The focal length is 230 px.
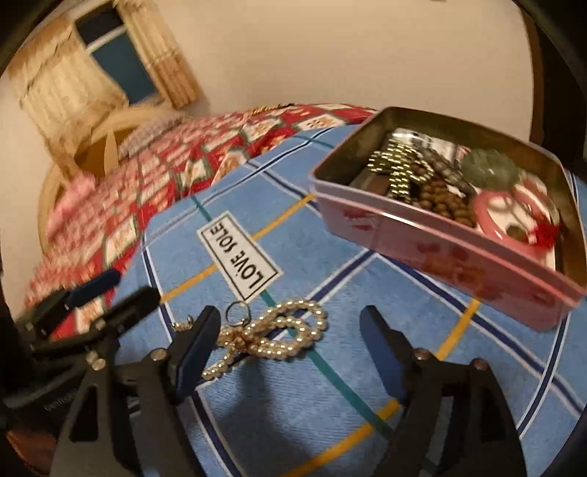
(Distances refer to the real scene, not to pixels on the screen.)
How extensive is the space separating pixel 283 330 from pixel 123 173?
4.189ft

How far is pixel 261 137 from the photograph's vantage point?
35.5 cm

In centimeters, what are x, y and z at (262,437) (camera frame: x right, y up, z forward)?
(-1.3, -9.9, 8.9)

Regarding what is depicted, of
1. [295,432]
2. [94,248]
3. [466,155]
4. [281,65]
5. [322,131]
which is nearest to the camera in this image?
[295,432]

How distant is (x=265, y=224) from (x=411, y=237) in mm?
122

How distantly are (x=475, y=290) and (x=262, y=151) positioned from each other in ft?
1.109

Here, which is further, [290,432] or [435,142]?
[435,142]

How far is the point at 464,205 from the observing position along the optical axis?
0.123 m

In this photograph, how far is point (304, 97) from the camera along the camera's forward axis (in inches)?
56.21

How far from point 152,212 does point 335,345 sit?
337mm

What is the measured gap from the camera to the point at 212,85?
5.544 ft

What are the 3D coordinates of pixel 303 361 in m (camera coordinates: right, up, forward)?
(0.009, -0.062, 0.114)

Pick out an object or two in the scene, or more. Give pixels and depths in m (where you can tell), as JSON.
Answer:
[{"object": "pearl necklace", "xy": [273, 336]}, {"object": "pink tin", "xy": [440, 253], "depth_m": 0.102}, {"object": "blue plaid cloth", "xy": [294, 257], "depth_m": 0.165}, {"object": "small metal ring", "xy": [239, 312]}]

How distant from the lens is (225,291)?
163mm

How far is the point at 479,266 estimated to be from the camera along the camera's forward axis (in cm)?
8.4

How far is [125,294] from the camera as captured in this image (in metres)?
0.186

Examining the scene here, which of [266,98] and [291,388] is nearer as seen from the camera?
[291,388]

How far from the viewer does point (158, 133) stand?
1.350 meters
